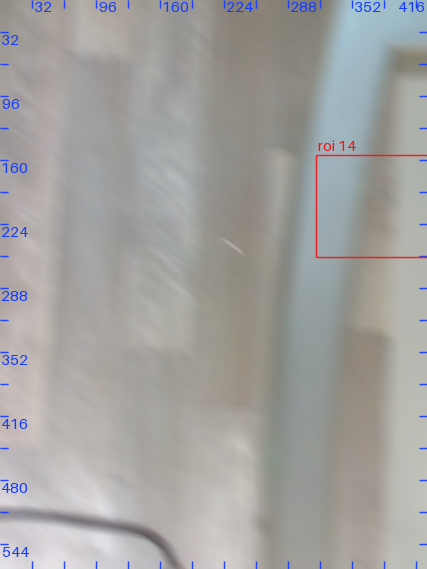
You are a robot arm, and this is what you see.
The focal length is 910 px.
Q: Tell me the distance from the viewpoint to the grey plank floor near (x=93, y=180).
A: 87.5cm.
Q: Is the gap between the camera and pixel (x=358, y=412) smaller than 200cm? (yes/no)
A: Yes.
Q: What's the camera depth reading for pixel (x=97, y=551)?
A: 85.6cm.
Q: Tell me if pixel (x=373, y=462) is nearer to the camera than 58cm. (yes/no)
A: No.
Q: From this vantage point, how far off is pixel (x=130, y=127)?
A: 87.9cm.
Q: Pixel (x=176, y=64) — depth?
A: 88.3cm.
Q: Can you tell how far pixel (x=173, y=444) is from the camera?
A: 86.4cm.
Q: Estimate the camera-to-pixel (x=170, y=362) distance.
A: 86.8cm.
